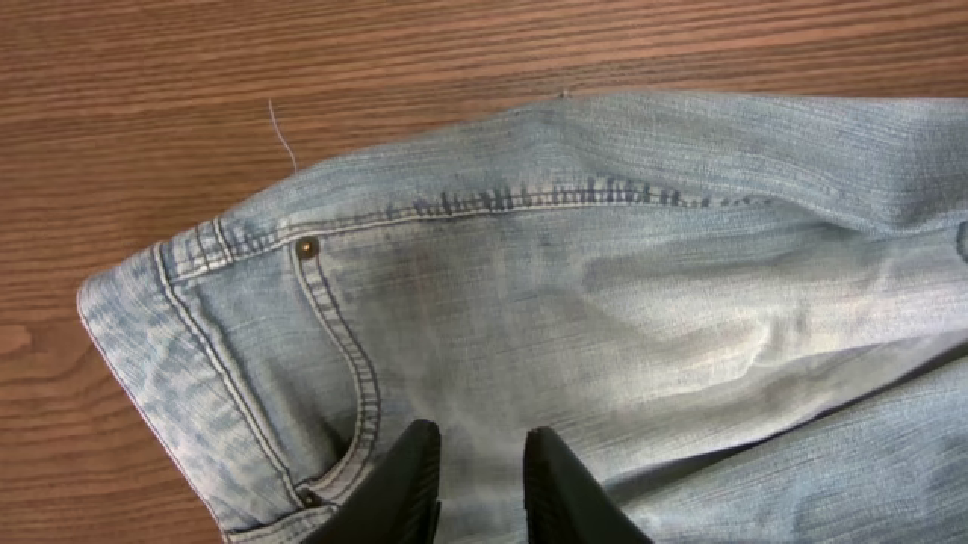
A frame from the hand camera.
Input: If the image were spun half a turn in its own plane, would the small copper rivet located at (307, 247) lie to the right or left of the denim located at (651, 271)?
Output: right
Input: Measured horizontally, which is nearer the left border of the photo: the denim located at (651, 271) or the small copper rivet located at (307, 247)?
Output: the small copper rivet
